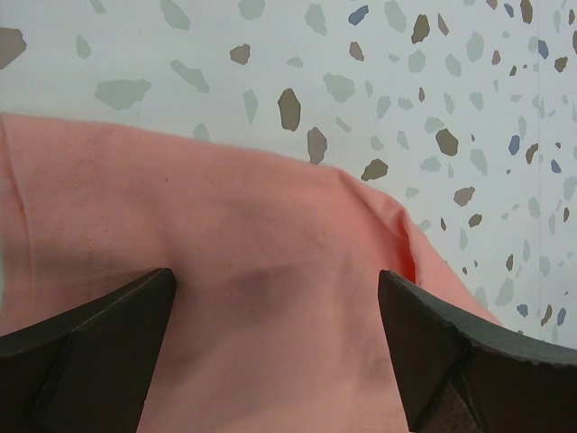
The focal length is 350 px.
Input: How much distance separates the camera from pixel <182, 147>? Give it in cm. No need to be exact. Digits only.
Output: 15
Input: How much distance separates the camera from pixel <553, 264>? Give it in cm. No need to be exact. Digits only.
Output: 29
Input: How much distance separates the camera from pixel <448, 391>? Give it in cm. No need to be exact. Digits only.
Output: 8
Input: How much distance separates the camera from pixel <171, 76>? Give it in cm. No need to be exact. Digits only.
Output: 15
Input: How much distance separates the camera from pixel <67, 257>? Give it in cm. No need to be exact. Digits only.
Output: 13
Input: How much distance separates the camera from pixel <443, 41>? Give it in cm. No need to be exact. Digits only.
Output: 22
